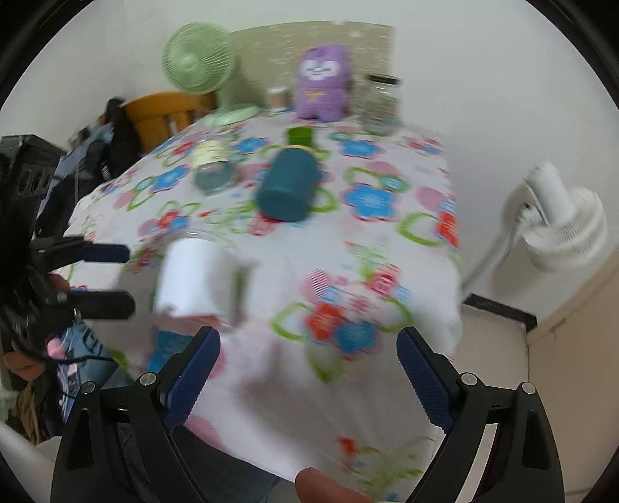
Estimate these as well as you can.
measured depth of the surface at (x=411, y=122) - 515 mm
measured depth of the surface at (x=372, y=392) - 166 mm
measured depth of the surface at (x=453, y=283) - 226 mm
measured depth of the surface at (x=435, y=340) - 189 mm
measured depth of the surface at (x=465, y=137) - 470 mm
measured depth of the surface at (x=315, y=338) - 197 mm
